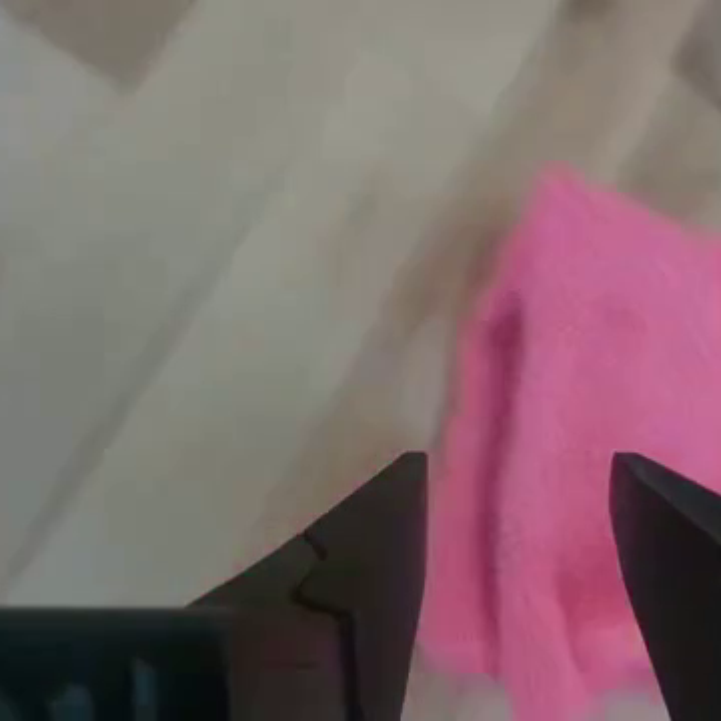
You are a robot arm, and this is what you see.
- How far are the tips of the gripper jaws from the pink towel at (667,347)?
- It's 10.5 cm.
